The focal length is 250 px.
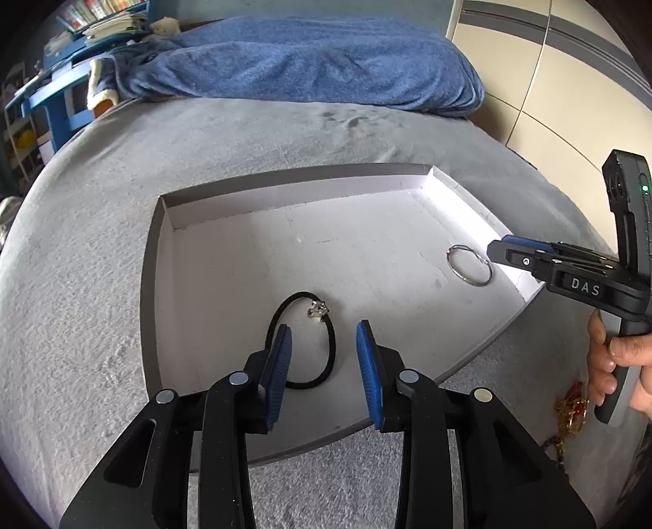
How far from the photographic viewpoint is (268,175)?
0.646 ft

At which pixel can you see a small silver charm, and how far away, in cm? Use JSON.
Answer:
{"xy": [317, 311], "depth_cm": 15.3}

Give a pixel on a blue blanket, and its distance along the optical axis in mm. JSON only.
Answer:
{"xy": [310, 61], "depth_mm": 562}

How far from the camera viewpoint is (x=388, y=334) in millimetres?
154

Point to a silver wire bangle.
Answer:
[469, 267]

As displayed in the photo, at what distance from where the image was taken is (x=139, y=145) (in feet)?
0.983

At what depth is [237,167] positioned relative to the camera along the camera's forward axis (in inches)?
10.65

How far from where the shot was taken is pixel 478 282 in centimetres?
19.3

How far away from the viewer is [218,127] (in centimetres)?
35.9

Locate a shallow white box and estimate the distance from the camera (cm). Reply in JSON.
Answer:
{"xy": [285, 191], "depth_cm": 21.3}

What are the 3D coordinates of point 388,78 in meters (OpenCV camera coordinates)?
(0.203, -0.622, 0.629)

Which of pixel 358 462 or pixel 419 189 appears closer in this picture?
pixel 358 462

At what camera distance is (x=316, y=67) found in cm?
57.5

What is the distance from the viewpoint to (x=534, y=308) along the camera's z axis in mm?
187

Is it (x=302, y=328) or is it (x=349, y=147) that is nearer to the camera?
(x=302, y=328)

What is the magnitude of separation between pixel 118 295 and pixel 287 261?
0.136 metres

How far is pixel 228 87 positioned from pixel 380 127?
47.0 centimetres

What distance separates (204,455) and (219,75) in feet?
2.728

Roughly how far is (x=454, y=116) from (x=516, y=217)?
2.353 ft

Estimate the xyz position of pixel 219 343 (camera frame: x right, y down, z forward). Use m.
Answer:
(-0.063, 0.044, 0.134)

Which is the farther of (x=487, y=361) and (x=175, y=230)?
(x=175, y=230)
